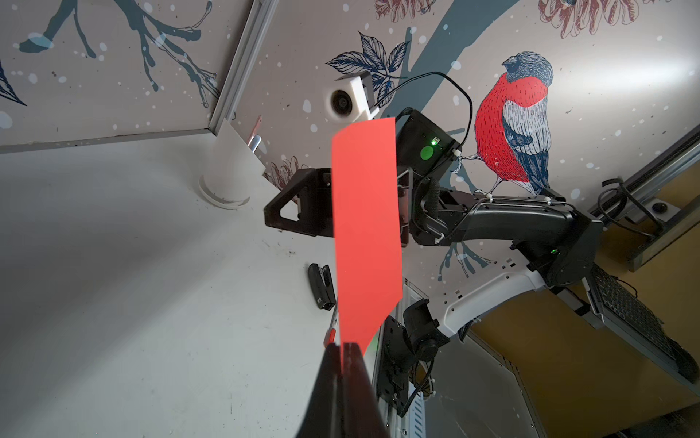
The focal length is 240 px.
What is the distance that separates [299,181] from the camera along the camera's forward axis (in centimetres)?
22.8

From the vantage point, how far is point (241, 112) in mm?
811

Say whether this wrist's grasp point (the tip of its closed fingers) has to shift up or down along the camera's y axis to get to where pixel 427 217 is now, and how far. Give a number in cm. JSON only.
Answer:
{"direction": "up", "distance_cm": 4.6}

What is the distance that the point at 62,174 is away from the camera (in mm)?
408

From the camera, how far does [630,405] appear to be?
32.41 inches

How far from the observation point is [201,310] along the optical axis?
1.278ft

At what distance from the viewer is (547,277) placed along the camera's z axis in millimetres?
392

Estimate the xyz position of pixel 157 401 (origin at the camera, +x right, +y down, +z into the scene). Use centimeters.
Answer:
(-22.2, 20.7, 28.9)

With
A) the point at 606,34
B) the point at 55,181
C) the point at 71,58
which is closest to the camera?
the point at 55,181

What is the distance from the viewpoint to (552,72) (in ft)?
1.892

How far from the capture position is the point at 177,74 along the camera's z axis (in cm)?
63.5

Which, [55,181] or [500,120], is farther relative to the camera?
[500,120]

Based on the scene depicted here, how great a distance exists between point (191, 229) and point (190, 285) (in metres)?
0.123

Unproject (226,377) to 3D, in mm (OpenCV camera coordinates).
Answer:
(-168, 216, 346)

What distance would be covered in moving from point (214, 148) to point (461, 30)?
63.4cm

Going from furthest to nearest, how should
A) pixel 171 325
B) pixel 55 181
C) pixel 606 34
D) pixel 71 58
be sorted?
pixel 606 34, pixel 71 58, pixel 55 181, pixel 171 325

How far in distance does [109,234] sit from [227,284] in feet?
0.626

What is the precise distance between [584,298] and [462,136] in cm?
54.9

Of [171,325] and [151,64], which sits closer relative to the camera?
[171,325]

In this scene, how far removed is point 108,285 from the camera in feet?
1.115

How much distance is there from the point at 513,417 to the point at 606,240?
511 millimetres

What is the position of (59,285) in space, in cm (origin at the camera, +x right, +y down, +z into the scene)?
(-36.1, 8.5, 30.9)

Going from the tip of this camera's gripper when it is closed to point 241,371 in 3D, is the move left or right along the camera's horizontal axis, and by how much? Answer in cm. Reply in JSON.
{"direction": "left", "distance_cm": 15.3}

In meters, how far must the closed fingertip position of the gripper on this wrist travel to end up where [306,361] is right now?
0.395

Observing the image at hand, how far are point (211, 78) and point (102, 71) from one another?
0.945 ft

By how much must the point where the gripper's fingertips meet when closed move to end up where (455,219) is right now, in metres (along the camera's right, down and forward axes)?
(0.146, -0.044, 0.231)
